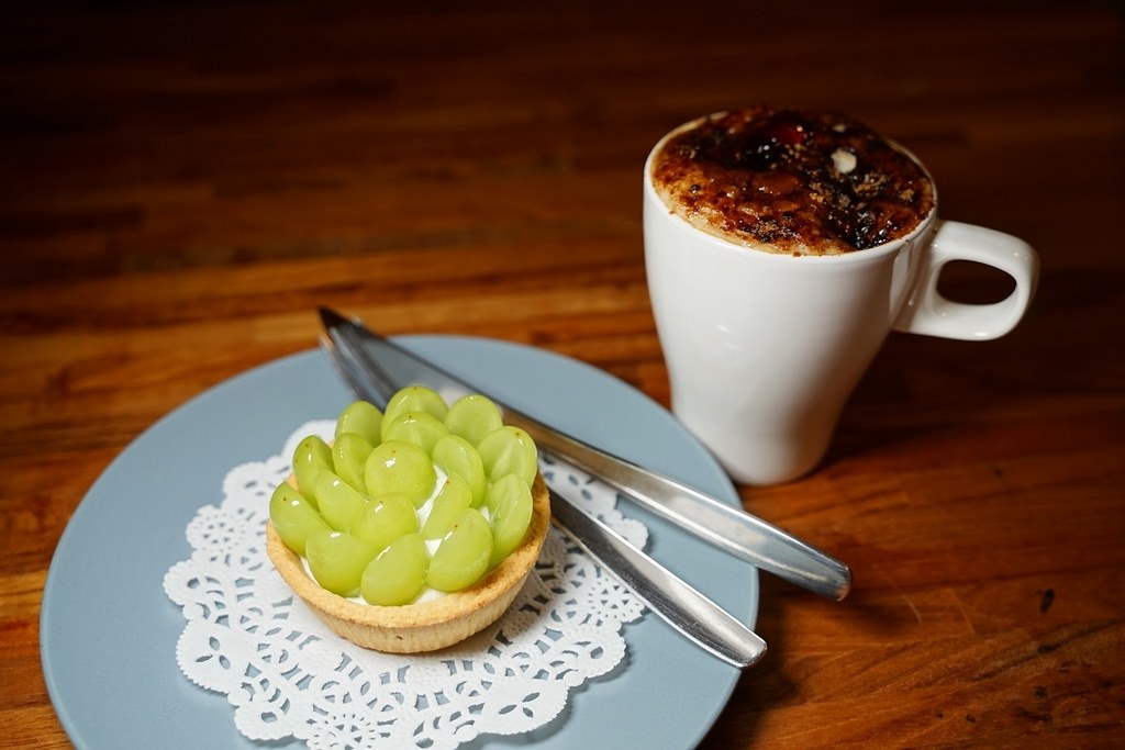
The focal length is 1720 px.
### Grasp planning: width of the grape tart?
75 mm

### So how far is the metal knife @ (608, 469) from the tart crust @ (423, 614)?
91 mm

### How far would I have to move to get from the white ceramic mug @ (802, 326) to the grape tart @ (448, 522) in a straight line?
117 mm

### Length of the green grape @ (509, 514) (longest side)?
25 mm

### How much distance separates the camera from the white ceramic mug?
495 mm

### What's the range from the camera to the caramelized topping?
498 mm

